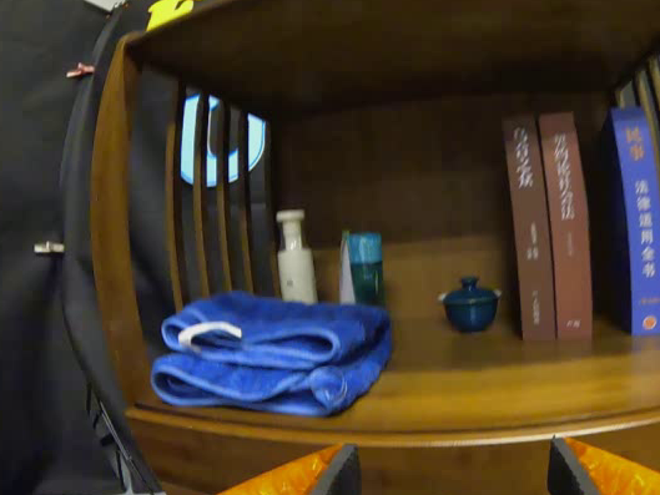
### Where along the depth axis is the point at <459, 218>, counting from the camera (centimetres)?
53.6 centimetres

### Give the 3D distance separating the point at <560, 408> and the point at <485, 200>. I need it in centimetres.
37.5 centimetres

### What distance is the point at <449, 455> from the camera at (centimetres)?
19.7 centimetres

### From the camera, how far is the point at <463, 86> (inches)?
19.2 inches

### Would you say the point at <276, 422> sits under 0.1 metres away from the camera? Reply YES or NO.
NO

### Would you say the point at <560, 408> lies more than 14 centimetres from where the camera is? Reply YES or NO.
YES

